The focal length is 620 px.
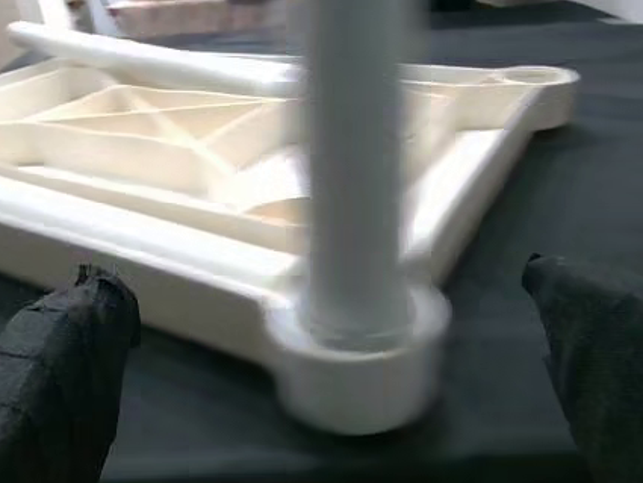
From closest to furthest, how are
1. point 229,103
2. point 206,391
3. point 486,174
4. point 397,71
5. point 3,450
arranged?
point 3,450
point 397,71
point 206,391
point 486,174
point 229,103

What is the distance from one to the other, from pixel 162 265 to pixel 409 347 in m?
0.095

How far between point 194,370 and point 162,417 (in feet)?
0.075

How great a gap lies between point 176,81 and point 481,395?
369mm

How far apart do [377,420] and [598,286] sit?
0.111 meters

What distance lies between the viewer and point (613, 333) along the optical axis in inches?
3.26

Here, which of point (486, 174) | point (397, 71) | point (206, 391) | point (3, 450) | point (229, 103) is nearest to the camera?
point (3, 450)

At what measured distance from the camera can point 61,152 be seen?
400 millimetres

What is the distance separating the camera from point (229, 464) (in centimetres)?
20.0

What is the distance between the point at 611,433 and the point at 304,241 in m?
0.101

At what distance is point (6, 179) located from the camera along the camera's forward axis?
28.6cm

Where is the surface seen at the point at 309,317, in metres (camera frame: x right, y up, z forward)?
(-0.003, -0.022, 0.180)

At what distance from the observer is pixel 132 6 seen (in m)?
1.155

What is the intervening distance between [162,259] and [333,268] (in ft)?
0.275

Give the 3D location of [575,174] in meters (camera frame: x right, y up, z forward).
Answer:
(0.154, 0.040, 0.377)

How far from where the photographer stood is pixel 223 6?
45.36 inches

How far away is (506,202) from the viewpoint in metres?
0.344

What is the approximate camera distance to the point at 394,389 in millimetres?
182

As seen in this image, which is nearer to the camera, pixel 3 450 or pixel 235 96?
pixel 3 450

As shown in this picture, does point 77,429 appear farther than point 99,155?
No

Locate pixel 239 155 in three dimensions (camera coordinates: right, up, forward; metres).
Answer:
(-0.052, 0.056, 0.398)

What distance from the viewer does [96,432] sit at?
8.3cm
